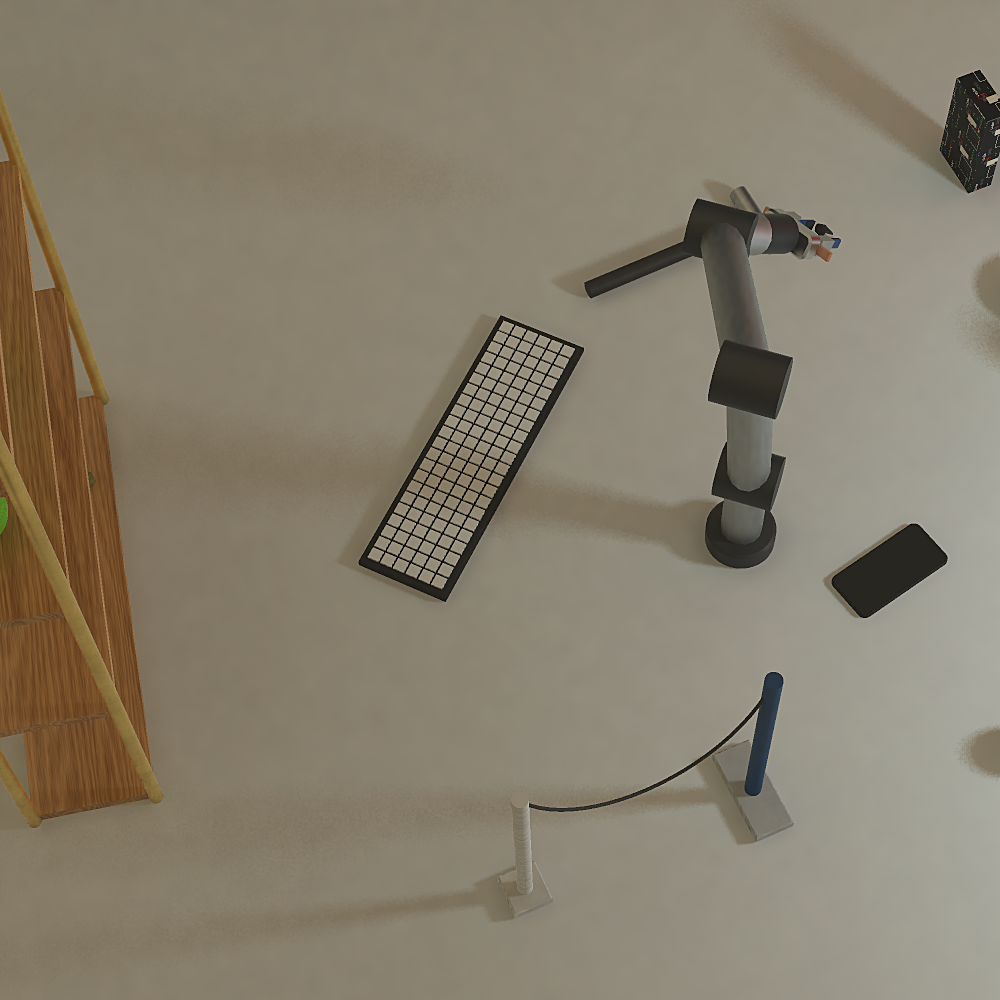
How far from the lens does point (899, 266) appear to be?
316.1cm

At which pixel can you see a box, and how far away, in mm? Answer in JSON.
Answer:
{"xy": [972, 131], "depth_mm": 3128}

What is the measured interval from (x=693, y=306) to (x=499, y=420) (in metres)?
0.337

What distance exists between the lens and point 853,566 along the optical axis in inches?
115.06

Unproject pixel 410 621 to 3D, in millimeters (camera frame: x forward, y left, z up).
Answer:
(2911, 118, -161)

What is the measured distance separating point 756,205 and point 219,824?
3.874 ft

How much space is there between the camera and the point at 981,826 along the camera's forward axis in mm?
2753

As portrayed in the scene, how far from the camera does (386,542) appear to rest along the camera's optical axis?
9.678 ft

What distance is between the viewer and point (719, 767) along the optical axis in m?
2.786

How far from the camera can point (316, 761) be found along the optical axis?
2820 mm

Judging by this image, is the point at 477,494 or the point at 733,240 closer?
the point at 733,240

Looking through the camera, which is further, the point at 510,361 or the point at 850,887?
the point at 510,361

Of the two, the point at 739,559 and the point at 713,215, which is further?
the point at 739,559

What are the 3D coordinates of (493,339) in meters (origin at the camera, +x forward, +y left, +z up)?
(3.100, 0.009, 0.226)

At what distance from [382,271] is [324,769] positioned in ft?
2.526

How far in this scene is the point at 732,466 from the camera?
2.706 metres

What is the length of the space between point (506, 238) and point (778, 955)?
1120mm

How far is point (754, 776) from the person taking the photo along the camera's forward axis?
2.707 meters
